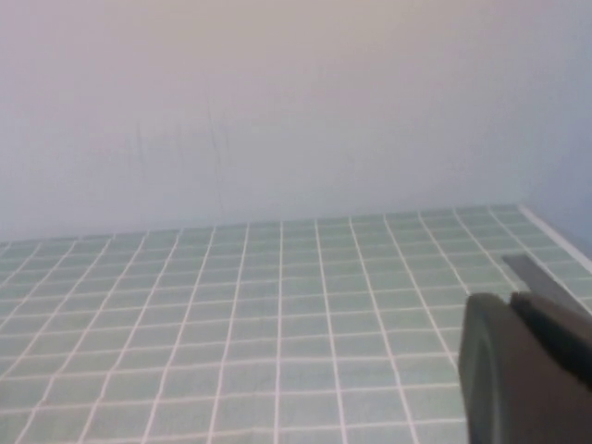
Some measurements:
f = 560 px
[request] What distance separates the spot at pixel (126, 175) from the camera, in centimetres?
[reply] It's about 77.7 cm away.
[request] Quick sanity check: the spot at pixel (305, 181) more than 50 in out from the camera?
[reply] no
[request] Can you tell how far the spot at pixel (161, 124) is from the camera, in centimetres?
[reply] Approximately 74.6 cm.
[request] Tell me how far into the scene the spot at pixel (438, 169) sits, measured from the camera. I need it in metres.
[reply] Estimated at 0.780 m.
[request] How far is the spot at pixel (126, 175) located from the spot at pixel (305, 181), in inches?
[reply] Just about 9.8 in.
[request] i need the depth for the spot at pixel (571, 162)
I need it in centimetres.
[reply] Roughly 78.0 cm from the viewpoint.
